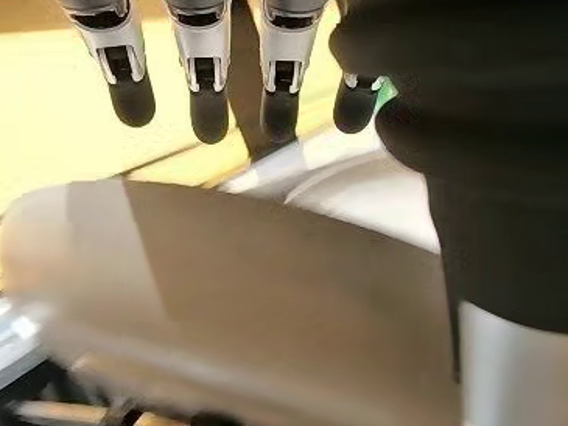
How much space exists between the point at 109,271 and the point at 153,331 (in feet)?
0.067

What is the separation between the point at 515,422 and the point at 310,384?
0.048m

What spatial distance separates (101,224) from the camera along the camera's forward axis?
0.129 m

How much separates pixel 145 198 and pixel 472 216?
0.275 ft

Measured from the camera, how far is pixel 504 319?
70 mm

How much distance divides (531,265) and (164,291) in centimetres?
8.7

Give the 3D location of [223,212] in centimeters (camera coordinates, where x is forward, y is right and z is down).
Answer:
(11.8, -1.5, 0.0)

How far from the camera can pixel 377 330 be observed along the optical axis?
0.109 metres

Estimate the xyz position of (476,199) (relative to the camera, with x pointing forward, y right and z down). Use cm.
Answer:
(6.5, 2.4, -0.2)

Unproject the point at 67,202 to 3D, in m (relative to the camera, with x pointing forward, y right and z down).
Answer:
(0.136, -0.063, -0.003)

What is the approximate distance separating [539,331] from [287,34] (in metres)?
0.094

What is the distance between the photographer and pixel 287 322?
0.114 metres

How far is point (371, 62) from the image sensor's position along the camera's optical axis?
0.209 feet

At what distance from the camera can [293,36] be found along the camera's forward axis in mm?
130

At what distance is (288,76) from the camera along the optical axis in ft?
0.469

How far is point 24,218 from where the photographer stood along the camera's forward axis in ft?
0.476

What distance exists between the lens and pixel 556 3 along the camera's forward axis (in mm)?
51

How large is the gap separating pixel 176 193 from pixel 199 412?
7.3cm
